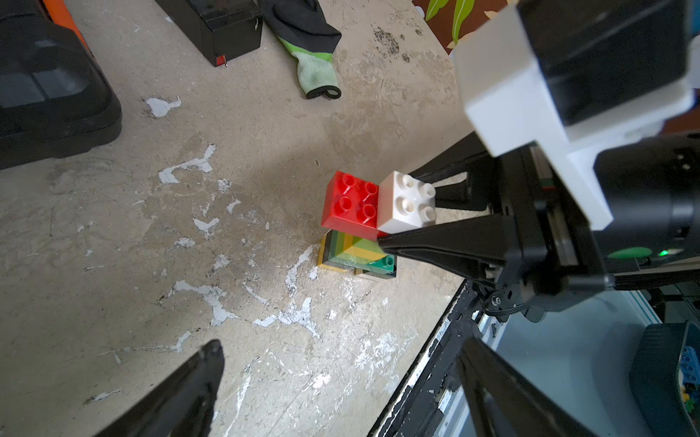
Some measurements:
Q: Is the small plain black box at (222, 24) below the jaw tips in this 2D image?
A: No
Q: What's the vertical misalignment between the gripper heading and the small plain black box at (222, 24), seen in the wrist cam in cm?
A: Up: 13.8 cm
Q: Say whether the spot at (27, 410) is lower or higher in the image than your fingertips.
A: Lower
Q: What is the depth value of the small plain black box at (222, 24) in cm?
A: Roughly 25.5 cm
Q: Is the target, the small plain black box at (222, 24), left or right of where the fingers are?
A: Left
